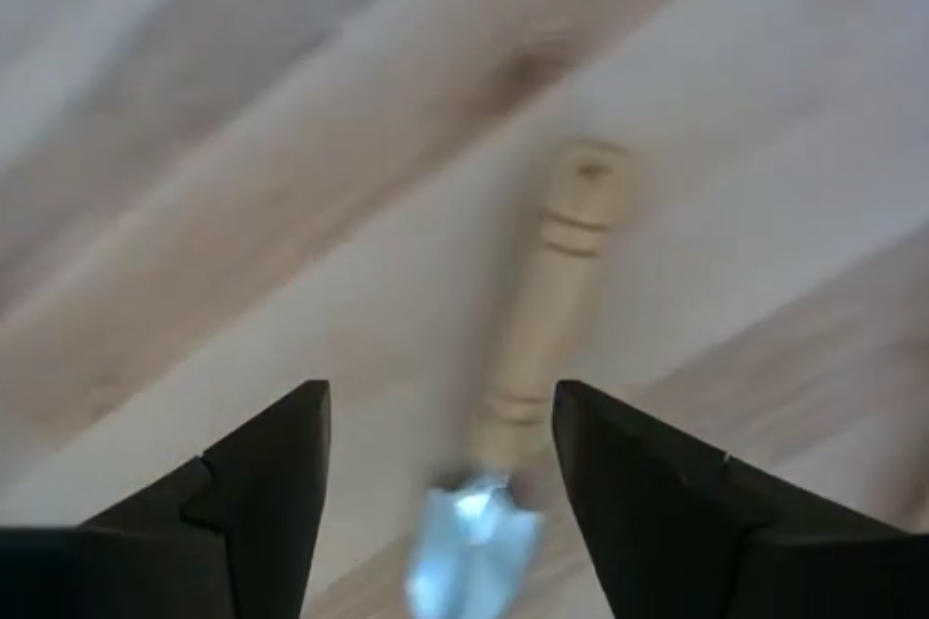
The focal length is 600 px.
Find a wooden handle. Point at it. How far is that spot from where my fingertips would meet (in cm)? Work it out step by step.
Where the fingertips would meet: at (448, 415), depth ≈ 11.0 cm
Wooden handle: at (592, 175), depth ≈ 19.7 cm
Ahead = object depth - fingertip depth = 19.7 - 11.0 = 8.7 cm
Right of the fingertips ≈ 5.6 cm
Down from the fingertips ≈ -6.3 cm
Total distance = √(ahead² + right² + down²) = √(8.7² + 5.6² + (-6.3)²) = 12.1 cm
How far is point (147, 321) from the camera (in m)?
0.212
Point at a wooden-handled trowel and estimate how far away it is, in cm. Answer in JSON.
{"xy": [481, 532], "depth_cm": 24.0}
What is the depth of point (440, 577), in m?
0.246
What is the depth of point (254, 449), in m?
0.076
